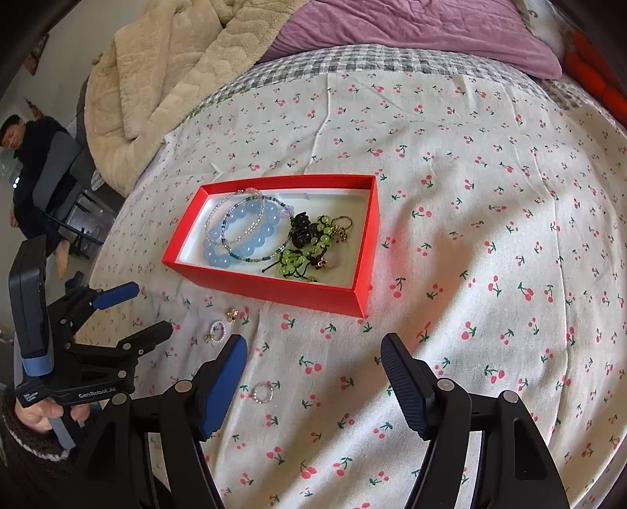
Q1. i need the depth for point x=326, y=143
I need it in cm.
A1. It's about 26.2 cm away.

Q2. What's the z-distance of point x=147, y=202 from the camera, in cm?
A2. About 36.2 cm.

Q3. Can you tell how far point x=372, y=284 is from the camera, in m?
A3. Close to 0.190 m.

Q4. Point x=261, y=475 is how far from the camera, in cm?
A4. Somewhere near 14.4 cm.

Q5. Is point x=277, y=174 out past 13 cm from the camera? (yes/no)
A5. Yes

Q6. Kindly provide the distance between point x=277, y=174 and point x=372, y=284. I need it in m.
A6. The distance is about 0.175 m.

